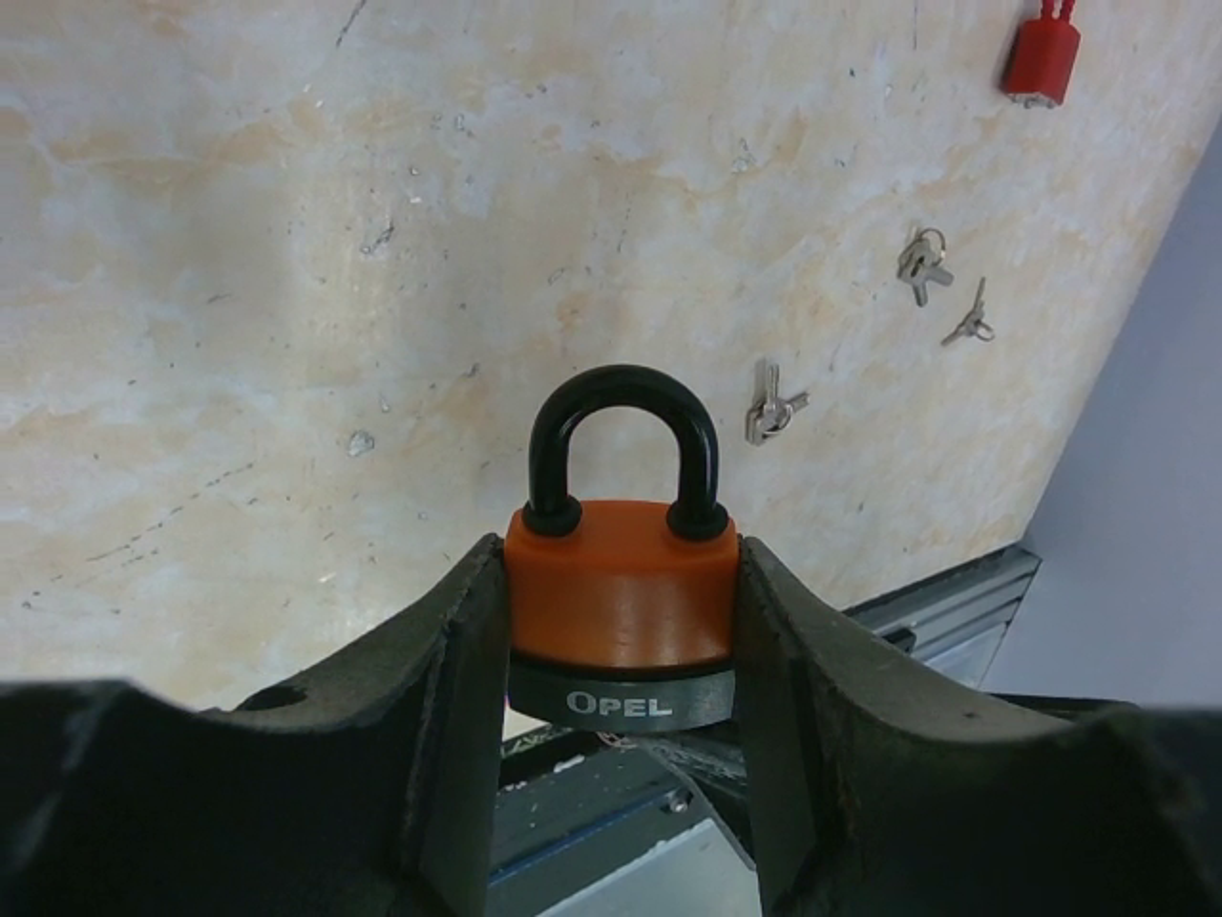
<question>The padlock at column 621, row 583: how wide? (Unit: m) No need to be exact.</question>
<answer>Something like 0.04 metres.</answer>
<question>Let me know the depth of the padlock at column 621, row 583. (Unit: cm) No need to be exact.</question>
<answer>The depth is 13 centimetres.</answer>
